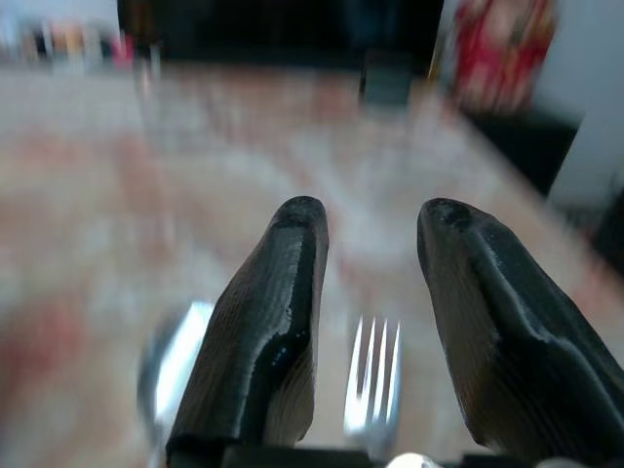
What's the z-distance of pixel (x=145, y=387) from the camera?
6.5 in.
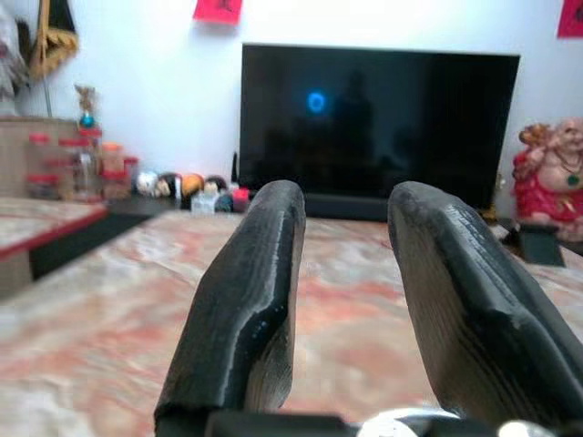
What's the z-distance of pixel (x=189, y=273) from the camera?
21.2 in.
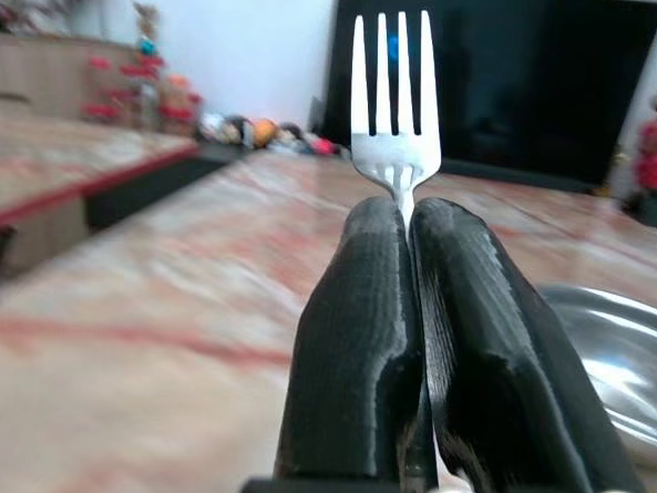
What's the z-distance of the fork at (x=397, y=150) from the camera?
4.6 in.
